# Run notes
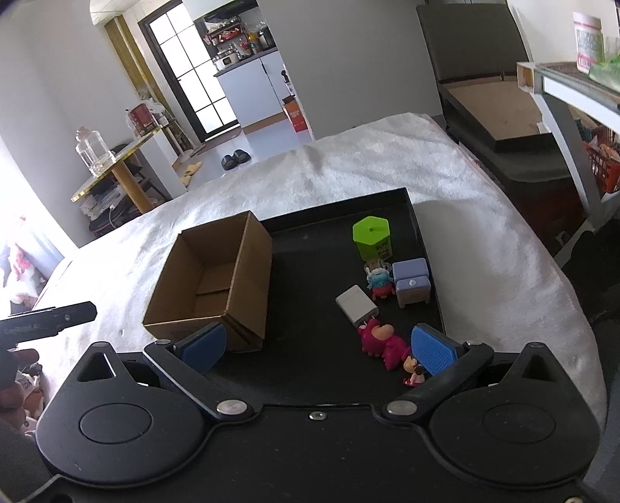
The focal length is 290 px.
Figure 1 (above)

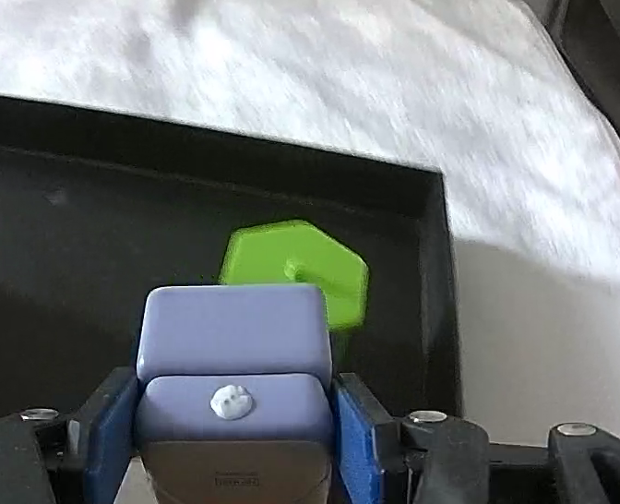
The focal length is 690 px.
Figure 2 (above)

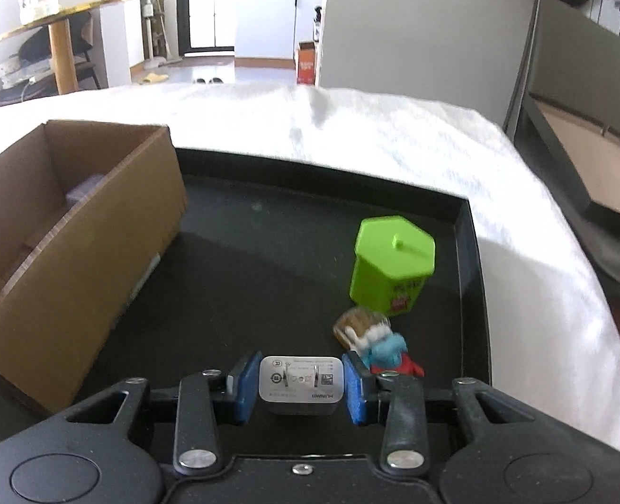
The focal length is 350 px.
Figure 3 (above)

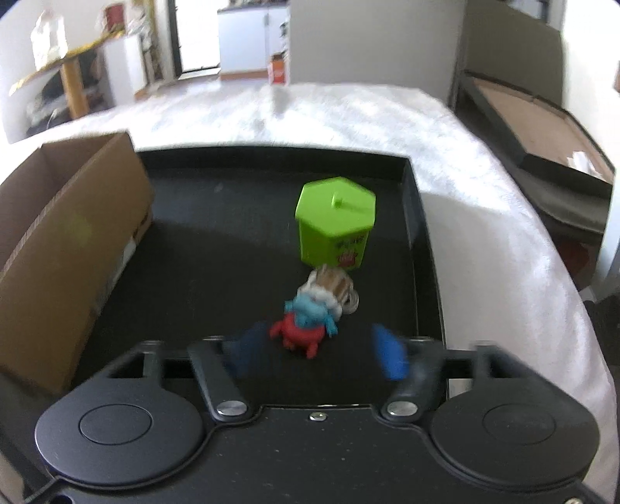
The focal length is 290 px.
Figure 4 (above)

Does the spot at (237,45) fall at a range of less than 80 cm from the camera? no
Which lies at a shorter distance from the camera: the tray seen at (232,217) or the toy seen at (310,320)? the toy
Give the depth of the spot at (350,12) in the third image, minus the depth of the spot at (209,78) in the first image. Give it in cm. -137.1 cm
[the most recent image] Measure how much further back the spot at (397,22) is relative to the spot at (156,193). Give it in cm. 73.5 cm
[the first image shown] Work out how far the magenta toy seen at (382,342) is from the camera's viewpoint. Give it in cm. 28.4 cm
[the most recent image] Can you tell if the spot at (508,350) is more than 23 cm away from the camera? no
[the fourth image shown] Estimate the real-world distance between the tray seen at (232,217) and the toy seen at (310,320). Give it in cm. 12.4 cm
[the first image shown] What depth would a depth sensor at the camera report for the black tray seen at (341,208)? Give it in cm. 46.8 cm
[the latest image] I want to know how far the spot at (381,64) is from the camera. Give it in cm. 117.5 cm
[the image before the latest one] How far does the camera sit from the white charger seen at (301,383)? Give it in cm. 12.1 cm
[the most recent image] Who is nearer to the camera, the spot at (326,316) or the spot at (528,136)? the spot at (326,316)
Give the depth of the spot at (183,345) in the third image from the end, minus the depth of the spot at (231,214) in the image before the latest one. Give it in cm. -16.6 cm
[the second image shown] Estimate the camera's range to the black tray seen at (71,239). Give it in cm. 29.2 cm
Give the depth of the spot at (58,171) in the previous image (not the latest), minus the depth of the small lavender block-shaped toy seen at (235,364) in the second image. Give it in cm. 12.7 cm
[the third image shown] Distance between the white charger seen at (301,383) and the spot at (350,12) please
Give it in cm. 145.0 cm
